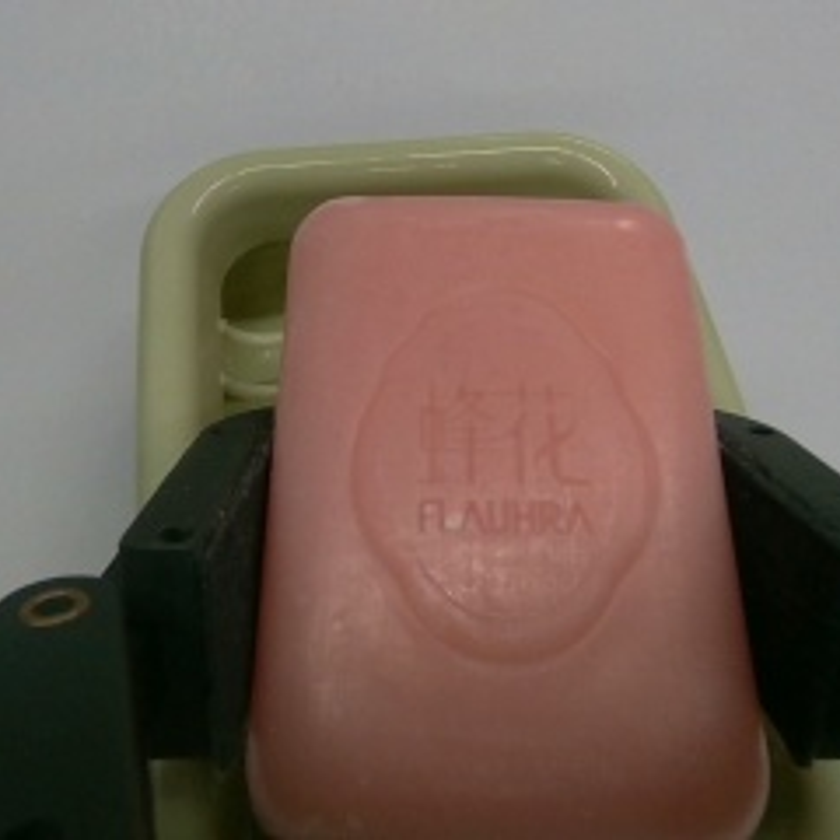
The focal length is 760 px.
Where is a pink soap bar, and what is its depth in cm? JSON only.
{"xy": [502, 677], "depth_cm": 7.2}
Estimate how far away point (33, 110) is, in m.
0.167
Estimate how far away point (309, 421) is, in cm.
8.3
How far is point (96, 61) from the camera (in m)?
0.174
